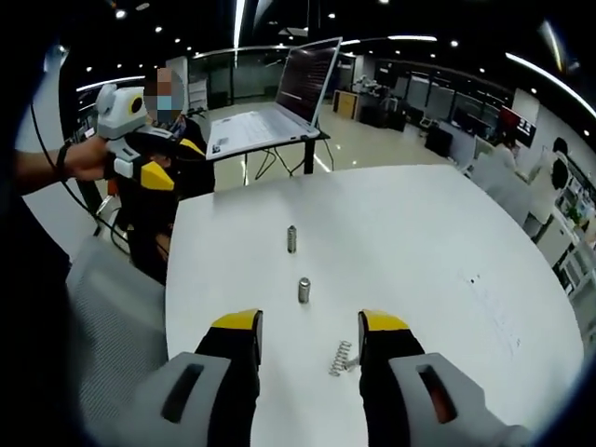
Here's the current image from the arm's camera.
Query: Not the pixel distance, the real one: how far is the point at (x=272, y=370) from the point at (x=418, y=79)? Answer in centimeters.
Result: 592.9 centimeters
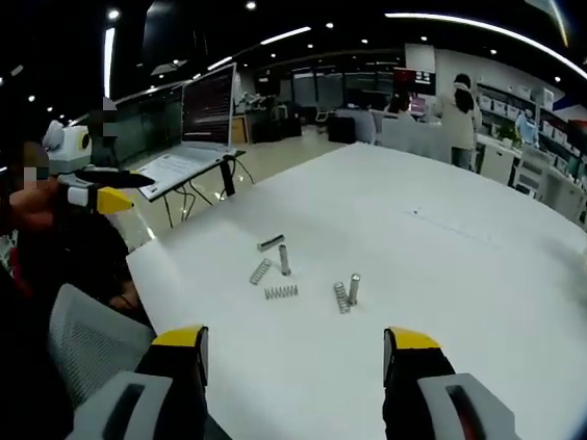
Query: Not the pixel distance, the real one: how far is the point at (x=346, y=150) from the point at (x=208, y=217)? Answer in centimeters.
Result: 76.2 centimeters
